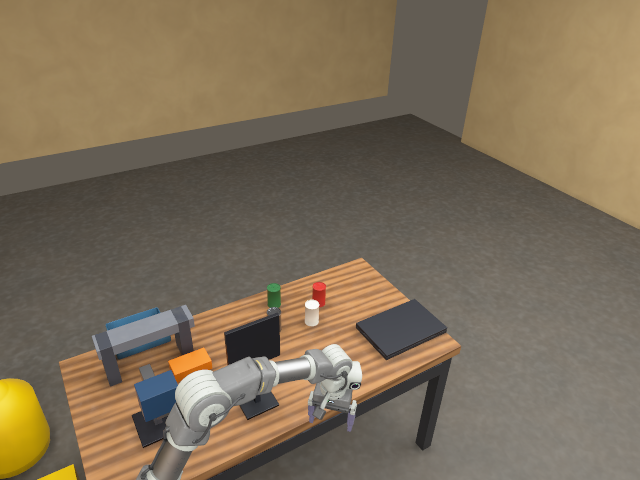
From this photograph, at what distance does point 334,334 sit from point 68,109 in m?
4.684

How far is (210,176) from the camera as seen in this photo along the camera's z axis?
539.2 centimetres

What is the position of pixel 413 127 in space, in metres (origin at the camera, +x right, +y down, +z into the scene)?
(1.241, -1.493, 6.745)

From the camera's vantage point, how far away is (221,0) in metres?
5.876

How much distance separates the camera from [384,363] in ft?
7.345

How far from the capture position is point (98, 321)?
3.512 m

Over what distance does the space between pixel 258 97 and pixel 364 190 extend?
7.874 feet

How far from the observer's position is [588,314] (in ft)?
12.184

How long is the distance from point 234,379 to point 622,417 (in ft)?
9.250

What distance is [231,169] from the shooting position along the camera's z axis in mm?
5545

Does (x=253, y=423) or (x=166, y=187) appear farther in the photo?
(x=166, y=187)

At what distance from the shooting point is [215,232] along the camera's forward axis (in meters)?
4.489

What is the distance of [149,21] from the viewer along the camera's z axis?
5589mm

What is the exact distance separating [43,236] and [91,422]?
293.4 centimetres

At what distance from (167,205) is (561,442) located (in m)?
3.756

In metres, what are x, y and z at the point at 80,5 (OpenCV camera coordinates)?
(-2.442, -2.391, 5.181)

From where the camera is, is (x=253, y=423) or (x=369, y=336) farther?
(x=369, y=336)

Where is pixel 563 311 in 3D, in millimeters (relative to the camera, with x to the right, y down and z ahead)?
(1789, 525, 3734)

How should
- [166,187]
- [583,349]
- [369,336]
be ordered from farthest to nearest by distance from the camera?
1. [166,187]
2. [583,349]
3. [369,336]

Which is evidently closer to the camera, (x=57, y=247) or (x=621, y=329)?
(x=621, y=329)

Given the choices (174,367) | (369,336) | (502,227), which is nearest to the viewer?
(174,367)

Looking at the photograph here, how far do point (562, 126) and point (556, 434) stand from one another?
337.2cm

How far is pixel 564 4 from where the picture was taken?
15.641 ft
